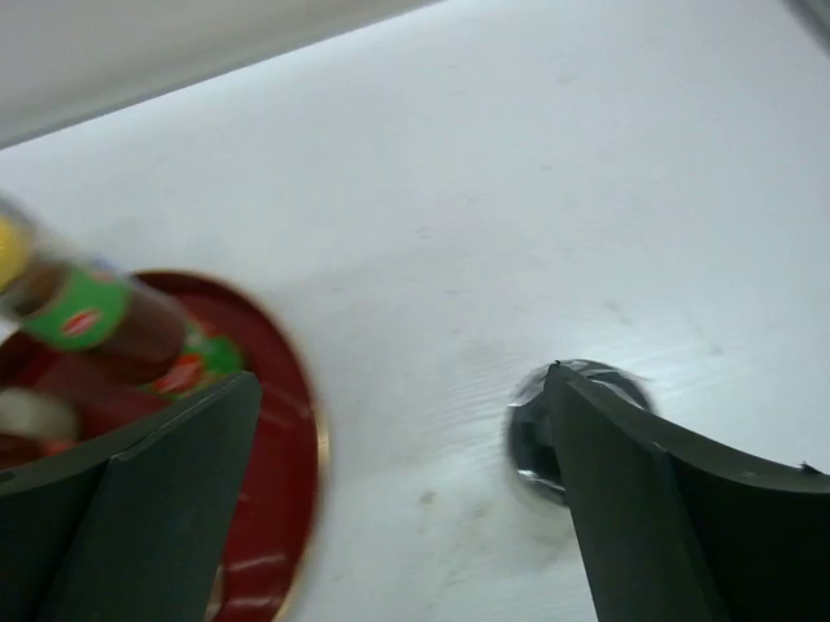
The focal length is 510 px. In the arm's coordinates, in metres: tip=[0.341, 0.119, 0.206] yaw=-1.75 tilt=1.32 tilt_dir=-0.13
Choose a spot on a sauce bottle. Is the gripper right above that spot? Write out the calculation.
Sauce bottle: pixel (79, 307)
Going straight down, the gripper lands at: (473, 472)
Error right in the picture ~ -0.151 m
Error up in the picture ~ 0.053 m
Picture right, in the arm's axes = (cos(yaw), sin(yaw)) = (cos(-1.75), sin(-1.75)) = (-0.178, -0.984)
Picture up, in the arm's axes = (-sin(yaw), cos(yaw)) = (0.984, -0.178)
Move = error right * picture right + error up * picture up = -0.151 * (-0.178, -0.984) + 0.053 * (0.984, -0.178) = (0.079, 0.139) m
New position = tip + move = (0.341, 0.119) + (0.079, 0.139) = (0.420, 0.258) m
Distance to move = sqrt(0.079**2 + 0.139**2) = 0.160 m
Lined up (within 0.02 m)? 0.160 >= 0.02, so no
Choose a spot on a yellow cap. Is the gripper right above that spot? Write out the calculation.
Yellow cap: pixel (16, 245)
Going straight down, the gripper lands at: (473, 472)
Error right in the picture ~ -0.150 m
Error up in the picture ~ 0.062 m
Picture right, in the arm's axes = (cos(yaw), sin(yaw)) = (cos(-1.75), sin(-1.75)) = (-0.178, -0.984)
Picture up, in the arm's axes = (-sin(yaw), cos(yaw)) = (0.984, -0.178)
Move = error right * picture right + error up * picture up = -0.150 * (-0.178, -0.984) + 0.062 * (0.984, -0.178) = (0.088, 0.137) m
New position = tip + move = (0.341, 0.119) + (0.088, 0.137) = (0.429, 0.256) m
Distance to move = sqrt(0.088**2 + 0.137**2) = 0.163 m
Lined up (within 0.02 m)? 0.163 >= 0.02, so no
